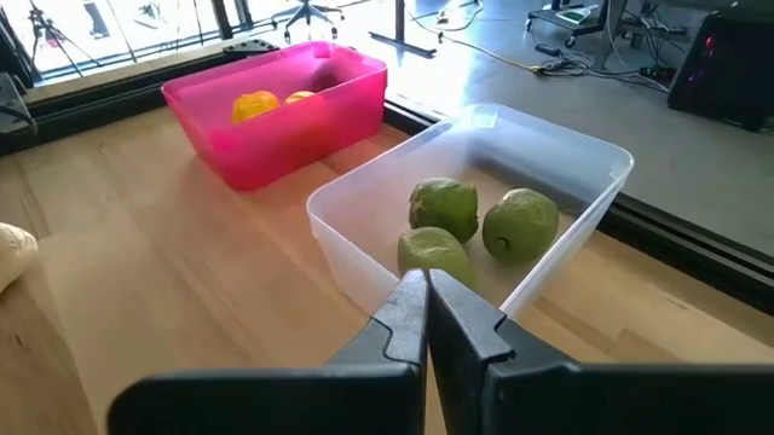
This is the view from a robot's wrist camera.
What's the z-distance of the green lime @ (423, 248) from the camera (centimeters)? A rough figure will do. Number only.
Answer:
23
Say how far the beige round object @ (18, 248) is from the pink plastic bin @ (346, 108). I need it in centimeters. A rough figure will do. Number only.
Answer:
26
